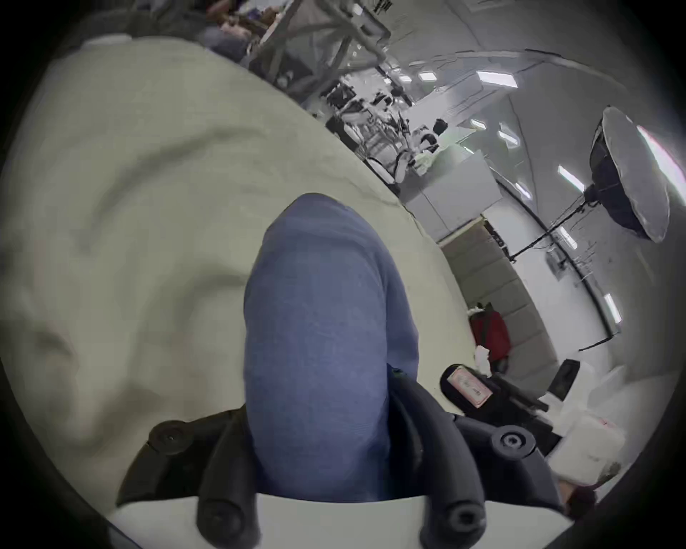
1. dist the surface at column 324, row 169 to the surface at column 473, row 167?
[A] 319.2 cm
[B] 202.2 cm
A
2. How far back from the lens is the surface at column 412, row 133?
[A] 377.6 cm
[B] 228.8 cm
B
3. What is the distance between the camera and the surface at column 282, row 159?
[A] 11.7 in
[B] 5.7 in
A
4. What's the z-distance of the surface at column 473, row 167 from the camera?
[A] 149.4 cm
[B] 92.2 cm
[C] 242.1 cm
C
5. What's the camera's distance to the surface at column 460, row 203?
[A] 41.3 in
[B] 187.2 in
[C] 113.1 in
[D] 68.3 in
C
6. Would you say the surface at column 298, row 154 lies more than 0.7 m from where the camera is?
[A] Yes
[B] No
B
